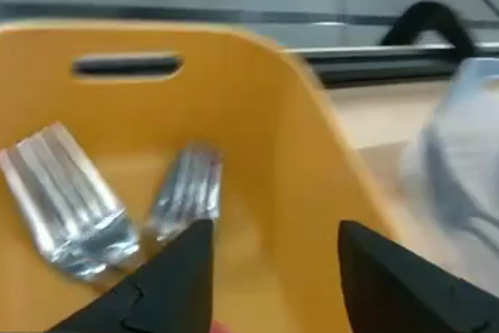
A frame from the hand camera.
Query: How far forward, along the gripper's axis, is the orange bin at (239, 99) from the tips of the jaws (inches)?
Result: 4.6
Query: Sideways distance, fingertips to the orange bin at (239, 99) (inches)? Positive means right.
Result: -0.3
